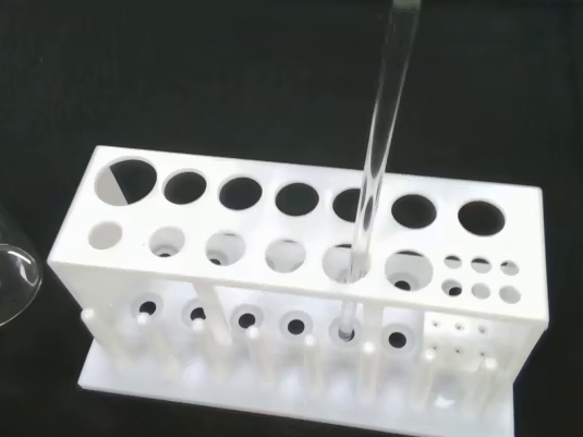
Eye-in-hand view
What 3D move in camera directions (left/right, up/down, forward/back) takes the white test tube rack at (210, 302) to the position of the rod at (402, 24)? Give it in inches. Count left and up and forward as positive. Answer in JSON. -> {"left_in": -2.9, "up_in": 4.1, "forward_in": -5.1}
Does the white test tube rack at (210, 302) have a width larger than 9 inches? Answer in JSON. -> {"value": false}
